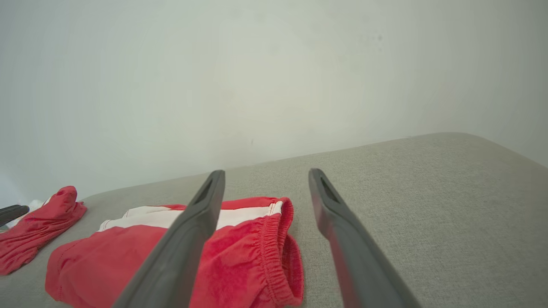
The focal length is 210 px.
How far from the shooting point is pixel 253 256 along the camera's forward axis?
189 mm

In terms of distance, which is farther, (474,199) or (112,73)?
(112,73)

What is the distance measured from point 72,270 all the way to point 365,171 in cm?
43.4

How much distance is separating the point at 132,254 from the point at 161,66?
0.56m

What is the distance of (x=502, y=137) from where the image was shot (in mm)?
570

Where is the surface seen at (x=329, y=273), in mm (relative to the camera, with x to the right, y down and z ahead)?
(56, 106, 212)

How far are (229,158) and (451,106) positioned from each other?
2.182ft

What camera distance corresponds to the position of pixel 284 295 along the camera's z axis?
6.65 inches

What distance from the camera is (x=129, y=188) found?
55.3 cm

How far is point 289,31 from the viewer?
528 mm

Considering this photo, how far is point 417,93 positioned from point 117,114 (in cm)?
91.2

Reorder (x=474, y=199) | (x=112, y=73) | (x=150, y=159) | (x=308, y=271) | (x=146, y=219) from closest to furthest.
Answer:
(x=308, y=271), (x=474, y=199), (x=146, y=219), (x=112, y=73), (x=150, y=159)

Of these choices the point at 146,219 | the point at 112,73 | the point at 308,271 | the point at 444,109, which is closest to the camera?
the point at 308,271

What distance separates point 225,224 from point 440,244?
0.24 metres

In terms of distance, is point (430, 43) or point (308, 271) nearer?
point (308, 271)

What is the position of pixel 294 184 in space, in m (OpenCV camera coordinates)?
(0.036, 0.025, 0.365)

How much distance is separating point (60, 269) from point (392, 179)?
471 millimetres

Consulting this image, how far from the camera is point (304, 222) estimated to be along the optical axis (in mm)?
280

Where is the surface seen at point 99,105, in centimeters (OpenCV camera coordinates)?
(-57.2, -21.4, 67.4)

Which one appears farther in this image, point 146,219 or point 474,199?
point 146,219

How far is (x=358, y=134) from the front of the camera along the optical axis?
0.62 m

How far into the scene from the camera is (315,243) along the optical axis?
0.811 ft

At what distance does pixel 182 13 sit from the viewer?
0.54 m
